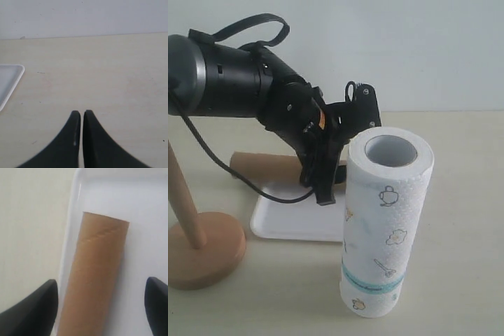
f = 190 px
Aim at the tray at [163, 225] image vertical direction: up
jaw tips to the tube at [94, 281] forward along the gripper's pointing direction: 4.2 cm
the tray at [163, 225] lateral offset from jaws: right by 6.4 cm
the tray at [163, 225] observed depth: 19.8 cm
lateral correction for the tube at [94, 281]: left by 0.8 cm
